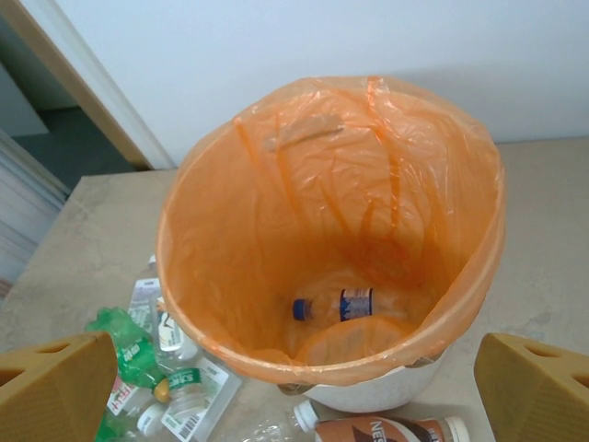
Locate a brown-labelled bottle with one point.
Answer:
[386, 430]

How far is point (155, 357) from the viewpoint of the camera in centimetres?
48.1

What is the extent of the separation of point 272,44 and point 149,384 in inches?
20.86

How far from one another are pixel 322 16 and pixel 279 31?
0.071m

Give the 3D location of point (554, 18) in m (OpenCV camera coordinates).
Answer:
(0.344, -0.262, 0.473)

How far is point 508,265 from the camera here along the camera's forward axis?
50.2cm

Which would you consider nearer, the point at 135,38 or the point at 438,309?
the point at 438,309

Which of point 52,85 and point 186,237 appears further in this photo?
point 52,85

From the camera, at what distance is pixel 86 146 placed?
8.484 ft

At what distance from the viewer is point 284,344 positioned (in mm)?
491

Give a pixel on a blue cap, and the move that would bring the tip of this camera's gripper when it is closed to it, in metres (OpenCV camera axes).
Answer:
(299, 309), offset (0.009, 0.090, 0.401)

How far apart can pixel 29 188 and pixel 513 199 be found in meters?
1.002

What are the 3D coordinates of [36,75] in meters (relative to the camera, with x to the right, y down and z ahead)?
(-1.922, -1.078, 2.697)

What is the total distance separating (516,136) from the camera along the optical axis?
0.628 metres

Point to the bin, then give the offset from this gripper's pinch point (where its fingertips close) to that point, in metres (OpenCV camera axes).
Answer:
[184, 313], offset (-0.074, 0.031, 0.153)

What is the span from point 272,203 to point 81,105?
0.568 m

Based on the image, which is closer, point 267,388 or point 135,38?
point 267,388

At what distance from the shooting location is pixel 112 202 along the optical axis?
0.823 m

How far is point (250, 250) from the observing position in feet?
1.442

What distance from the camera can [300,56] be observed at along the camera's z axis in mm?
582
